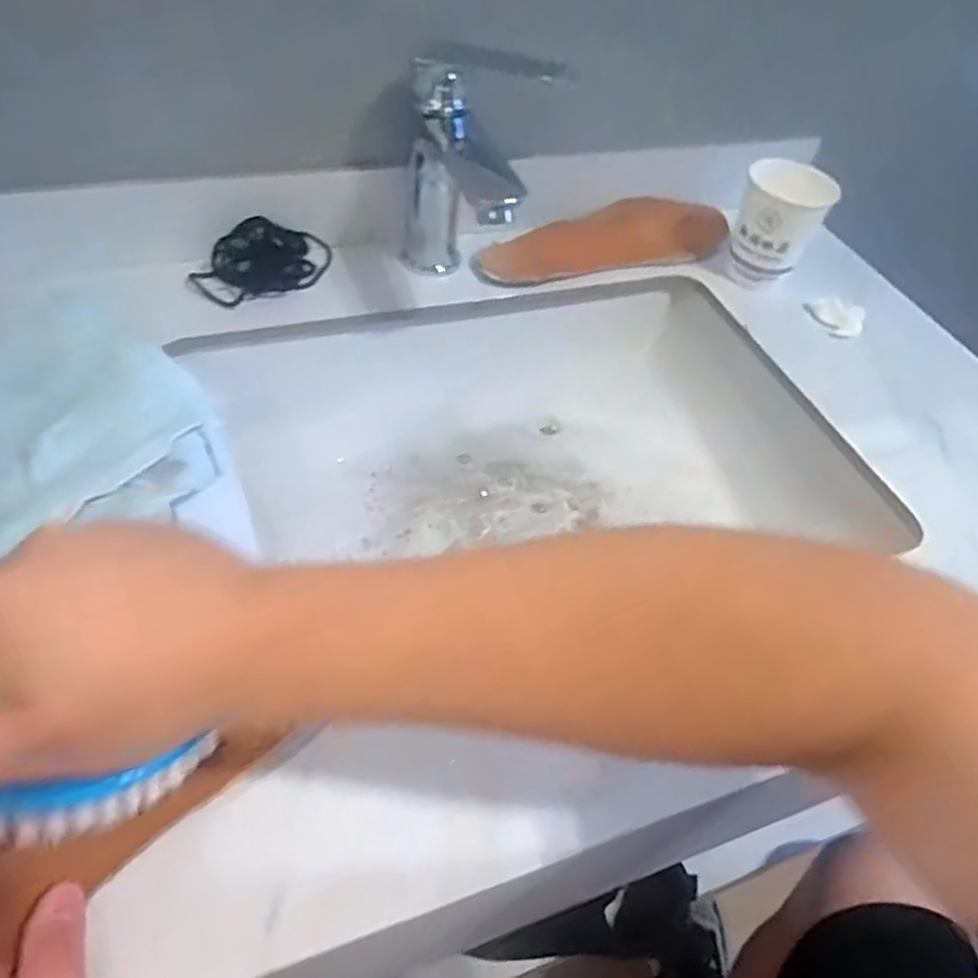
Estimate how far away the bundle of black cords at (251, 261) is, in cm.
55.6
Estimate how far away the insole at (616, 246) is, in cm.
63.8
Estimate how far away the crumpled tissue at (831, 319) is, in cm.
61.5
